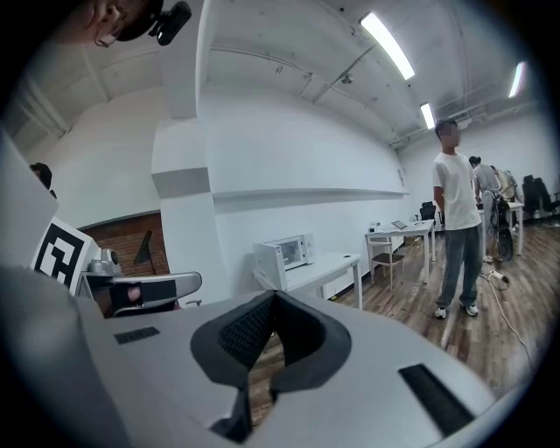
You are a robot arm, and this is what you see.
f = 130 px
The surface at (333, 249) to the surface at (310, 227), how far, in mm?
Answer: ~481 millimetres
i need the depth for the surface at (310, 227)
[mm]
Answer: Its depth is about 1532 millimetres.
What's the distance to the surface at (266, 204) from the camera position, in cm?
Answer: I'd say 134.0 centimetres.
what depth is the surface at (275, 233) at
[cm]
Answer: The camera is 134.5 centimetres from the surface at (275, 233).
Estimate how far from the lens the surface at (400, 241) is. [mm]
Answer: About 2692 millimetres.
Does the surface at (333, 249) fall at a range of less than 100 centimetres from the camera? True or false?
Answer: false
